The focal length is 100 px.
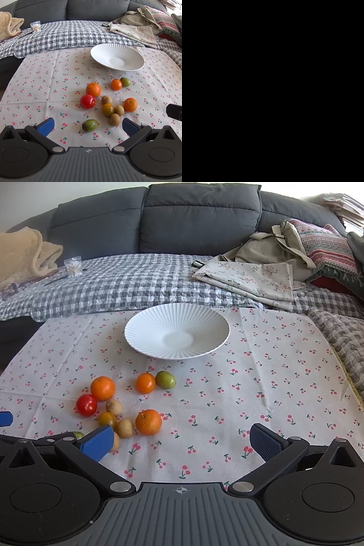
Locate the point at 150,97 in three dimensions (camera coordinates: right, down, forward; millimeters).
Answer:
(186, 19, 289)

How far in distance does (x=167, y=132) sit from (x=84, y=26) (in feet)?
2.332

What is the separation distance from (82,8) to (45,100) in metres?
0.899

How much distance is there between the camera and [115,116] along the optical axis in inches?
8.99

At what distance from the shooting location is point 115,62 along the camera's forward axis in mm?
403

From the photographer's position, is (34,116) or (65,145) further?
(34,116)

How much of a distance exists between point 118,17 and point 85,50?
0.626 m

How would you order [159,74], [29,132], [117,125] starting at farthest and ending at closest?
[159,74]
[117,125]
[29,132]

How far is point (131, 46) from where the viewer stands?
0.493 metres

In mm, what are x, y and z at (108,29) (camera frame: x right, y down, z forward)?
(114, -392, 571)

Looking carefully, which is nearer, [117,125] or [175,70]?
[117,125]

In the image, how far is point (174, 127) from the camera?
0.217 metres

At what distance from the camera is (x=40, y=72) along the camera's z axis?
36.3 cm

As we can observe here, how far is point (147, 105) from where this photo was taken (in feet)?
0.883

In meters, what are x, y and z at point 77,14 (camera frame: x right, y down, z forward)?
(-0.122, -0.704, 0.758)

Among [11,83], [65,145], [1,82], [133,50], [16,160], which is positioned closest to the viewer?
[16,160]

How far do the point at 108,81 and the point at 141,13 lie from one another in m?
0.768

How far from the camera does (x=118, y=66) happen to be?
14.95 inches

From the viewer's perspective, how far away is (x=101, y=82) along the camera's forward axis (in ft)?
1.072

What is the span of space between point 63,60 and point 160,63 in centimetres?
46.3

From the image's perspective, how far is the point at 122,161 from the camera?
1.86 inches

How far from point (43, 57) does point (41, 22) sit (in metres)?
0.629

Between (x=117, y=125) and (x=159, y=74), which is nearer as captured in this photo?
(x=117, y=125)
